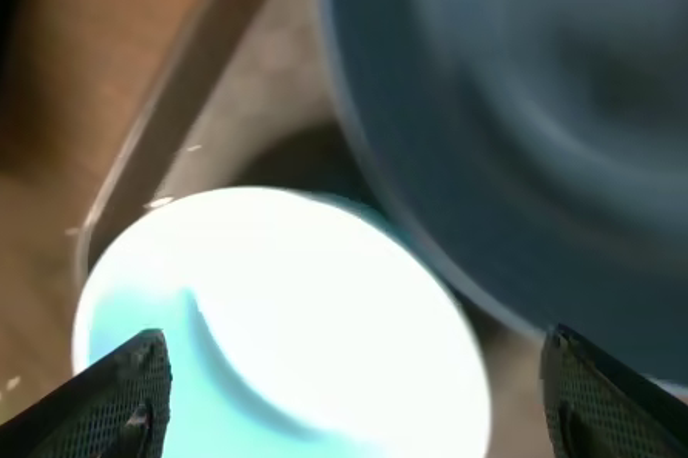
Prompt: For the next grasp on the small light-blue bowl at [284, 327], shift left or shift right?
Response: left

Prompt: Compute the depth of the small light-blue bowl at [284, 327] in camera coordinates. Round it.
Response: 18 cm

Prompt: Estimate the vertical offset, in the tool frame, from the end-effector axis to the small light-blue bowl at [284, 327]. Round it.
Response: down by 5 cm

